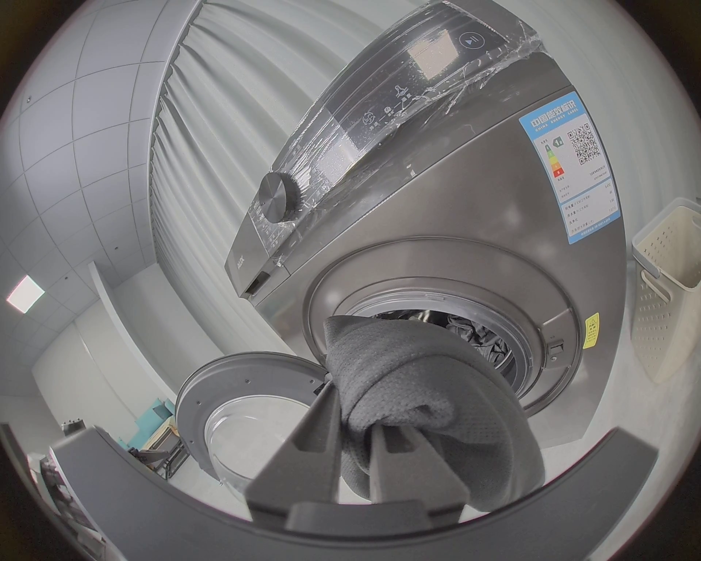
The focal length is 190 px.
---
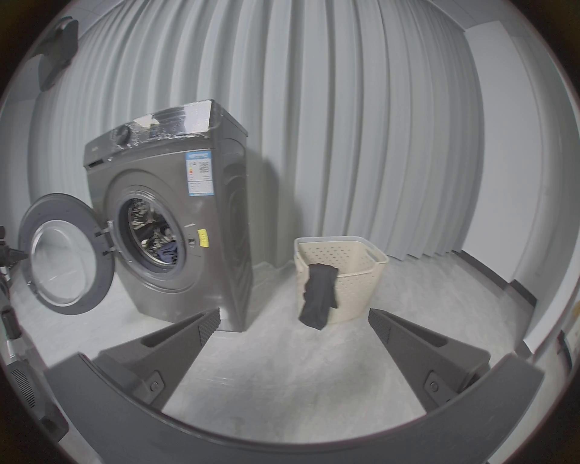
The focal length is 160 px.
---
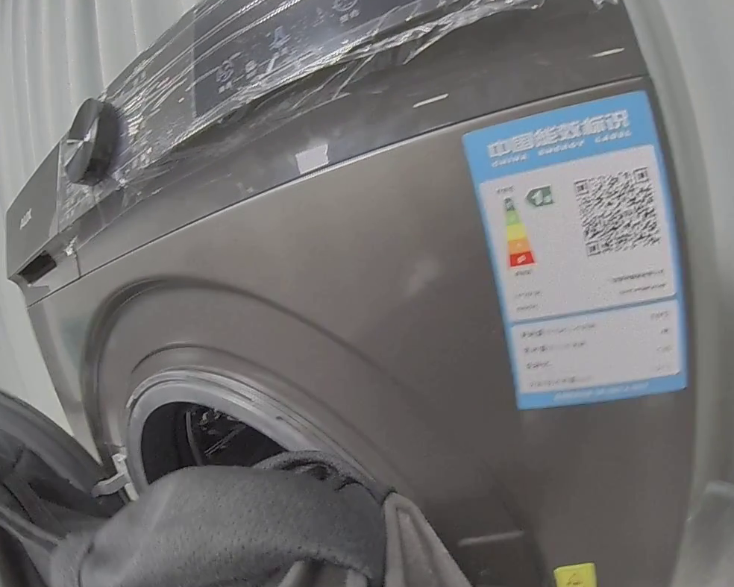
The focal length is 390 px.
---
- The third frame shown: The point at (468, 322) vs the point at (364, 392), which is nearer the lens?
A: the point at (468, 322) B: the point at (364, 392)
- A
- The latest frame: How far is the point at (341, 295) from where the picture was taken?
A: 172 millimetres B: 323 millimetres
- A
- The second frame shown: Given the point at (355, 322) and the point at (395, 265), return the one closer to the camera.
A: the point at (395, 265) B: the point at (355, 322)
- B
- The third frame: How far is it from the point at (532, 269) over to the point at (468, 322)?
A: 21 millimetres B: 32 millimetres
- B
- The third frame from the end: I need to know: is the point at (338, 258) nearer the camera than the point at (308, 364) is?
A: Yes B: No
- A
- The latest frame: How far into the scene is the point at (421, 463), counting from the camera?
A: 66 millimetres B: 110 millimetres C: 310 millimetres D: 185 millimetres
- D
